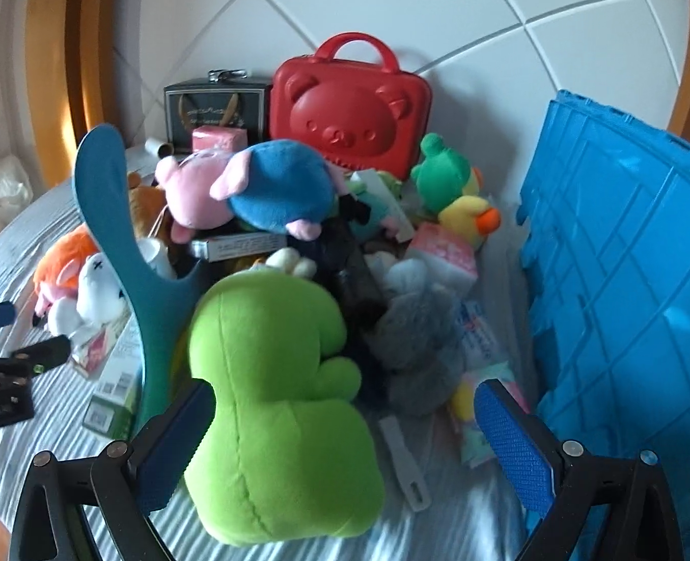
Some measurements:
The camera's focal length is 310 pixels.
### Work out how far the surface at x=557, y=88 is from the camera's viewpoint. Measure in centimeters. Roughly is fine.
I'd estimate 47 cm.

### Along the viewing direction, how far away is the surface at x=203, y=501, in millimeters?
Its depth is about 134 mm.

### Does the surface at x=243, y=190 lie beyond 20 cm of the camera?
yes

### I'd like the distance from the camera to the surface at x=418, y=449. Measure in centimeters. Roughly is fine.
It's 24 cm away.

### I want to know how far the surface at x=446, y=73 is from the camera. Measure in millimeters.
Somewhere near 527 mm.

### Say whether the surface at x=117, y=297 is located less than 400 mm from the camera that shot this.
yes

